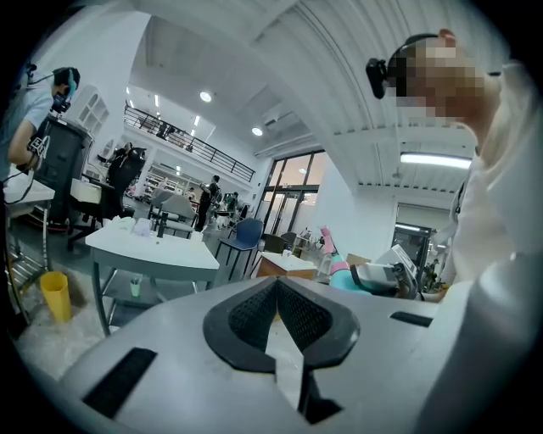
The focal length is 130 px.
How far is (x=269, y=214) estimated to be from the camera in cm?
603.3

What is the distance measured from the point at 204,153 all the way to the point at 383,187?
724.3 cm

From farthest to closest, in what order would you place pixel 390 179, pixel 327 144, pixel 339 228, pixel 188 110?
pixel 188 110 > pixel 339 228 > pixel 390 179 > pixel 327 144

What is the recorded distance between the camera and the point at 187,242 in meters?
0.834

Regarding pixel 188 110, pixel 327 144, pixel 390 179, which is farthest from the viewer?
pixel 188 110

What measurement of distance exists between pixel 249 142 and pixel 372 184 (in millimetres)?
6473

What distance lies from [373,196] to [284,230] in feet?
10.967

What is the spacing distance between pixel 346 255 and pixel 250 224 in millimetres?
2630

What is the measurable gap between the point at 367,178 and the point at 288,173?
377.3cm

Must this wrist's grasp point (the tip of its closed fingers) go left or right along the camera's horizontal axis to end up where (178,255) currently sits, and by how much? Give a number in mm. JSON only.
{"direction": "left", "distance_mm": 553}

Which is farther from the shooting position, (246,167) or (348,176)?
(246,167)

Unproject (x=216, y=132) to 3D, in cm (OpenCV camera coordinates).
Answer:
(-303.7, -435.6, 570.7)

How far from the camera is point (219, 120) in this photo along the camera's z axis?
17.215 feet

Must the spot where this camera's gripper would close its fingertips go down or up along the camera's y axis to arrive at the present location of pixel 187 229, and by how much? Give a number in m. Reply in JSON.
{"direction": "down", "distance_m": 0.111}

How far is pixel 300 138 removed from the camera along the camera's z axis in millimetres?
4939

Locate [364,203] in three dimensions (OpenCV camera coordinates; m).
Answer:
(2.386, -0.307, 3.001)

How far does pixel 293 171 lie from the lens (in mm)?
5706

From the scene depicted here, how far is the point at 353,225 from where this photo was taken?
3.079 metres

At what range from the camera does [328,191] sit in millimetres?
3816

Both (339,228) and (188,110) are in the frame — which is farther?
(188,110)

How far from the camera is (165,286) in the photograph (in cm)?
78.3

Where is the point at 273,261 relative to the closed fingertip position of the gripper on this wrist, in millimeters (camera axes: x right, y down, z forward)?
(-19, 427, 1174)

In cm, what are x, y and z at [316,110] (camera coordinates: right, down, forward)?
(57.6, -143.5, 141.5)

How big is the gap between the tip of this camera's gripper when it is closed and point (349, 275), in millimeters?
107

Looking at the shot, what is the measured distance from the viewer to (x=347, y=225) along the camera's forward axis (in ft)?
10.456

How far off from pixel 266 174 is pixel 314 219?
4016mm
